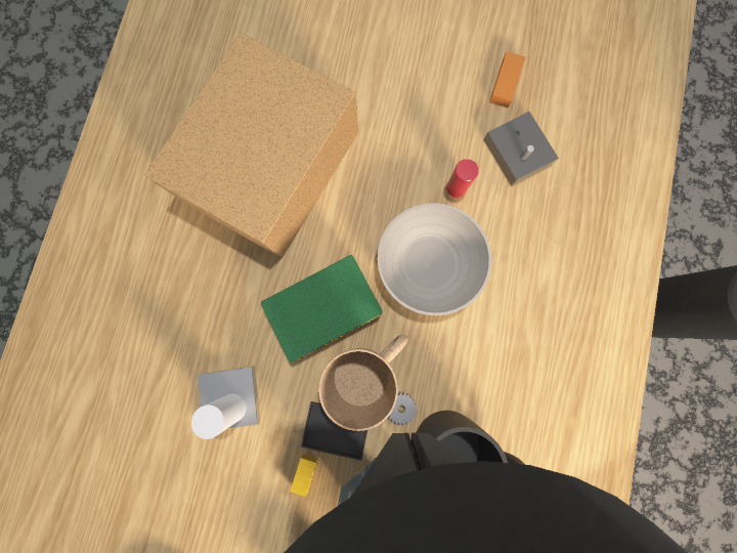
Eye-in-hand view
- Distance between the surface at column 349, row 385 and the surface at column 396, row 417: 2.5 inches
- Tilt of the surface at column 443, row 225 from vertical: 44°
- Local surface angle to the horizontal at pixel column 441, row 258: 0°
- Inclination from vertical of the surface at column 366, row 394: 90°
